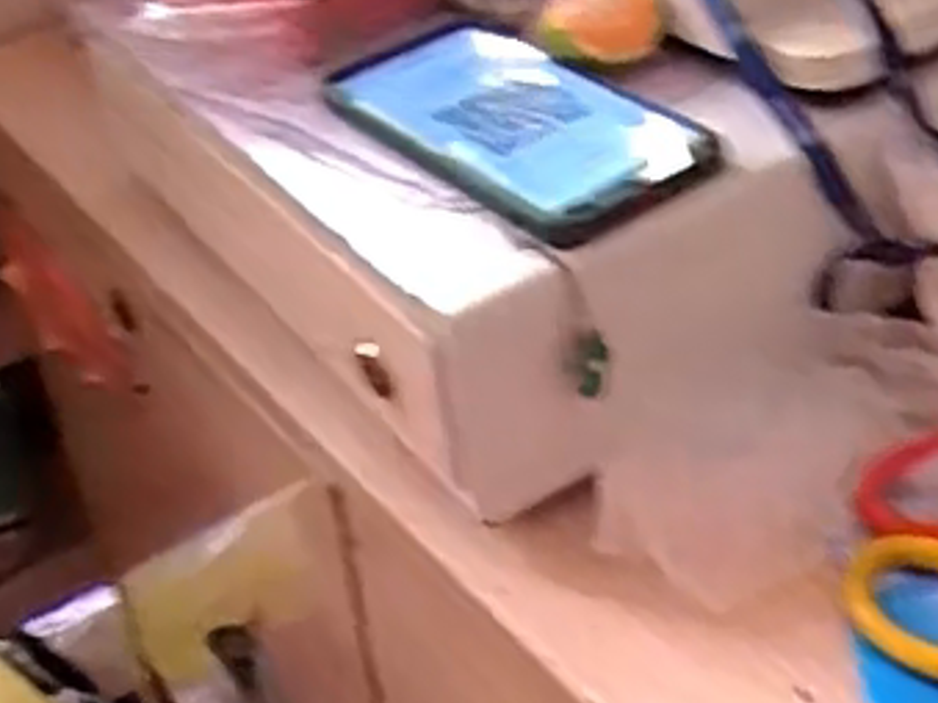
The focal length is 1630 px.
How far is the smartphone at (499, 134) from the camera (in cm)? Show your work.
Opposite edges: (324, 84), (722, 164)
Real size across the line of sight ≈ 14.1 cm
Size in pixels = √((722 - 324)² + (164 - 84)²) = 406 px
Distance from the camera = focal length × real size / size in pixels = 1630 × 14.1 / 406 = 56.6 cm
